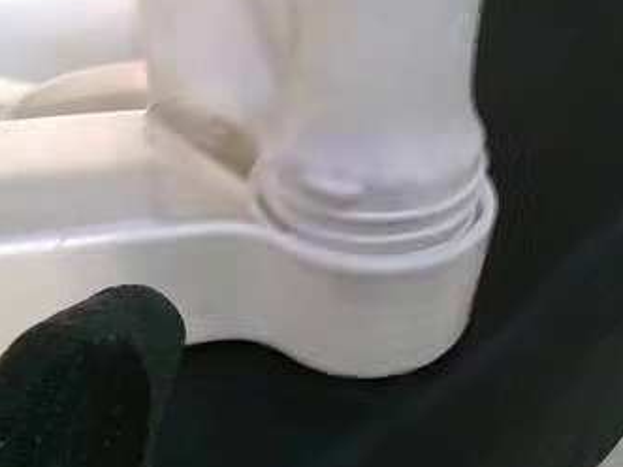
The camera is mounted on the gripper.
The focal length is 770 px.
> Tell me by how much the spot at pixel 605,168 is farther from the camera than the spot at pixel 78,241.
Just about 8.5 centimetres.
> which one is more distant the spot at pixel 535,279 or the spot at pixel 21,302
The spot at pixel 535,279 sits farther back.
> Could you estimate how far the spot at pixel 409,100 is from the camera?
17.2 centimetres or so.
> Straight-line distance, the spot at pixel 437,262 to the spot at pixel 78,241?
I get 8.6 centimetres.
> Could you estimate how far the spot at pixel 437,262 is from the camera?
The spot at pixel 437,262 sits about 18.6 centimetres away.
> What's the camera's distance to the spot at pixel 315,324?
Its depth is about 19.8 centimetres.
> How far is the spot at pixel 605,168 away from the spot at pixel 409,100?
Approximately 13.0 centimetres.
